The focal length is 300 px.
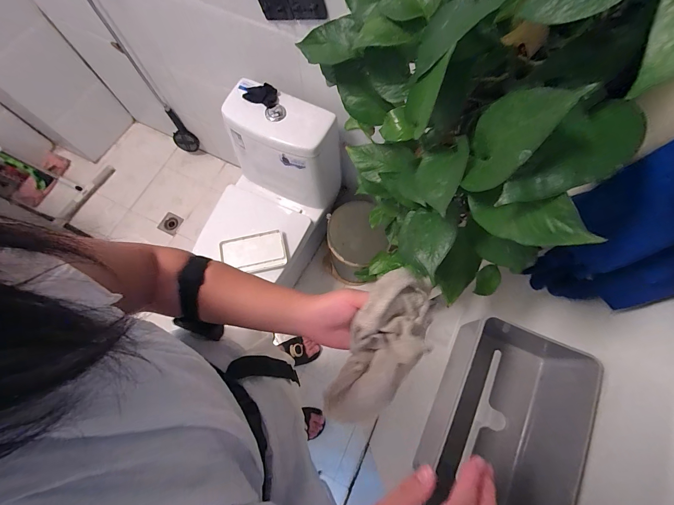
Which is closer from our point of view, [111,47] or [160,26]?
[160,26]

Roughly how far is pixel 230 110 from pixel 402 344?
0.89m

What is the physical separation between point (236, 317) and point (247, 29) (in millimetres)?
883

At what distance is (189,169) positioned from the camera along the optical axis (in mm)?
1791

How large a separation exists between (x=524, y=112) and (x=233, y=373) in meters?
0.40

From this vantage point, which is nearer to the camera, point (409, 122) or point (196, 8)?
point (409, 122)

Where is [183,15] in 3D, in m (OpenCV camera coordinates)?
(-0.491, -0.758, 0.972)

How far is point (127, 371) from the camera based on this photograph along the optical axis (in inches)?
7.55

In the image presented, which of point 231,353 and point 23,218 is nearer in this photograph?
point 231,353

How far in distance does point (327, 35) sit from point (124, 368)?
0.39m

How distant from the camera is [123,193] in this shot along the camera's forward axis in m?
1.78

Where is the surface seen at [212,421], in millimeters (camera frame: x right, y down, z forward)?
(-98, 132, 238)

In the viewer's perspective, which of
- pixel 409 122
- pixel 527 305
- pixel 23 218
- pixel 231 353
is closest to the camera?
pixel 409 122

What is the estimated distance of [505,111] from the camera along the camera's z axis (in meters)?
0.21

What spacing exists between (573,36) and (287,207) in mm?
997

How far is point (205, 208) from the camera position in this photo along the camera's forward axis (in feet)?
5.51

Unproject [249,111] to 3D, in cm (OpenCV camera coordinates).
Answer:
(-27.0, -43.4, 93.4)

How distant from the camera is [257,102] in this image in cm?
92.8

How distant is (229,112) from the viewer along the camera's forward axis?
3.061 feet

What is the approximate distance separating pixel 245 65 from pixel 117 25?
58.5 centimetres

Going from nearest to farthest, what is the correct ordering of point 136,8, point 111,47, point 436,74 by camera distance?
1. point 436,74
2. point 136,8
3. point 111,47

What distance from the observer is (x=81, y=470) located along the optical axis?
0.540 feet

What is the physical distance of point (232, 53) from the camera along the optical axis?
101.9 cm
